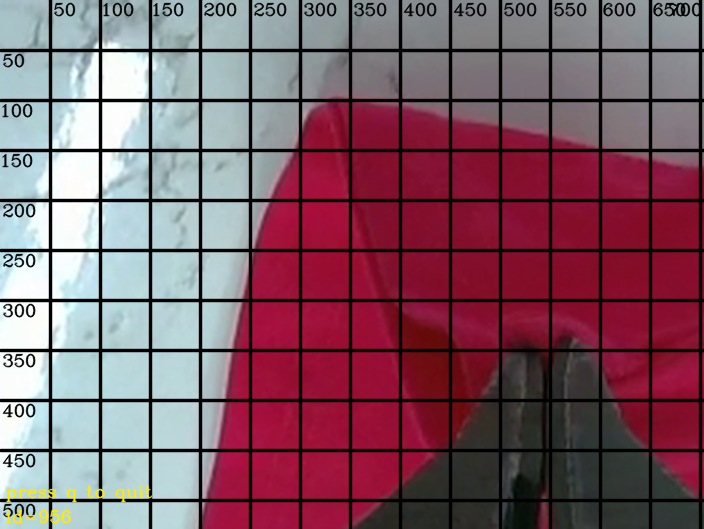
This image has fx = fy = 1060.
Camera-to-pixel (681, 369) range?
Estimated at 9.2 inches.
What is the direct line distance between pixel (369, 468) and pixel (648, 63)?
My estimate is 4.5 inches.
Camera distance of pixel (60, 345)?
Estimated at 9.4 inches.
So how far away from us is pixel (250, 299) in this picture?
It's roughly 9.3 inches from the lens.
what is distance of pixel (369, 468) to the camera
It's about 9.6 inches away.
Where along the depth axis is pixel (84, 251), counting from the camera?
It's roughly 9.3 inches from the lens.
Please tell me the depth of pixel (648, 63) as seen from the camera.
9.3 inches from the camera.
